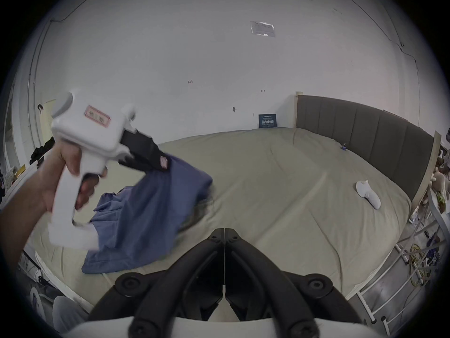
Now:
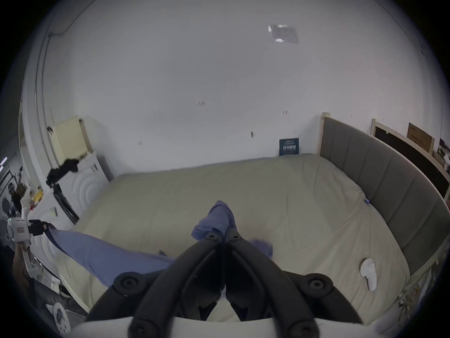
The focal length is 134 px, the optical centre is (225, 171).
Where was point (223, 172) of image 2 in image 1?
[209, 138]
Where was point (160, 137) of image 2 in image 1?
[148, 112]
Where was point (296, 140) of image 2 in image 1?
[274, 115]
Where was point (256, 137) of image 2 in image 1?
[237, 111]
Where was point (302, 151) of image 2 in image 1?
[280, 125]
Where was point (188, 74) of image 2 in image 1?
[179, 56]
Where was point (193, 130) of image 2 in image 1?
[180, 104]
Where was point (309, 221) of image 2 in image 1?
[293, 159]
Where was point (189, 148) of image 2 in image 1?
[175, 122]
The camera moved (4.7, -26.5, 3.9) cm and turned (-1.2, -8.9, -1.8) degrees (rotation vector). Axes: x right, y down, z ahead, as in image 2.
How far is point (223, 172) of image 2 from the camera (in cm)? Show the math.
In image 1: (209, 138)
Lens distortion: small
Corrected for the turn = (209, 138) rotated by (1.2, 8.9, 1.8) degrees = (231, 135)
Parallax in y = 135 - 172 = -37 px
Pixels from centre = 135 - 171 = -36 px
Depth = (focal length * move down - pixels from centre * move ahead) / parallax = (134 * (-26.5) - (-36) * 3.9) / (-37) = (-3551 - (-140.4)) / (-37) = -3410.6 / (-37) = 92.2 cm
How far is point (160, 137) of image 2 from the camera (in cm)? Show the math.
In image 1: (148, 112)
Lens distortion: too large to triangulate
Depth by eye ≈ 101.2 cm
